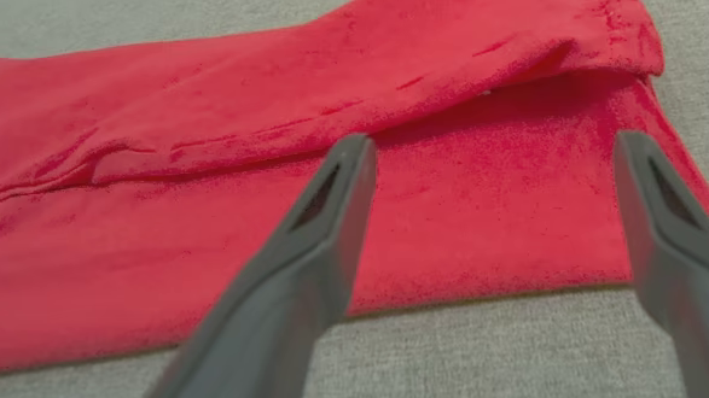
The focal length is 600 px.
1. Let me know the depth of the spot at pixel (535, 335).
16.5 centimetres.
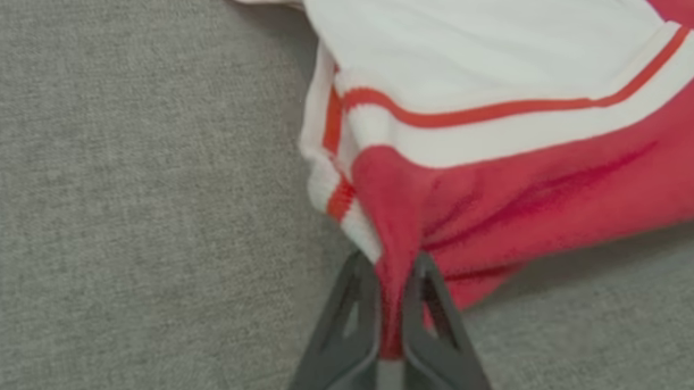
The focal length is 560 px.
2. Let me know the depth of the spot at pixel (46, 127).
15.5 centimetres.
